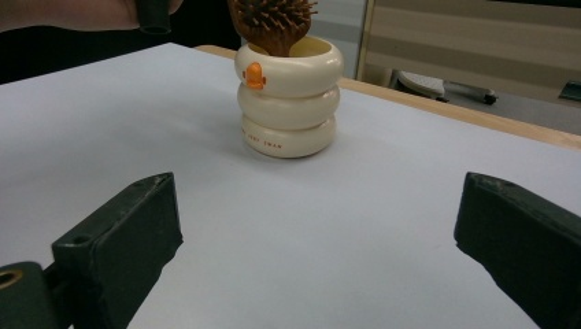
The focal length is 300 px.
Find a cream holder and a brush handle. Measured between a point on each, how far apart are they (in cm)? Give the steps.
Cream holder: pixel (289, 95), depth ≈ 25.7 cm
Brush handle: pixel (150, 14), depth ≈ 24.4 cm
Difference in the image plane ≈ 13.2 cm
Depth difference = 25.7 - 24.4 = 1.3 cm
Straight-line distance = √(difference in the image plane² + depth difference²) = √(13.2² + 1.3²) = 13.3 cm
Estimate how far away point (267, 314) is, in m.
0.17
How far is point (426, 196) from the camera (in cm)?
26.0
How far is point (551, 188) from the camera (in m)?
0.27
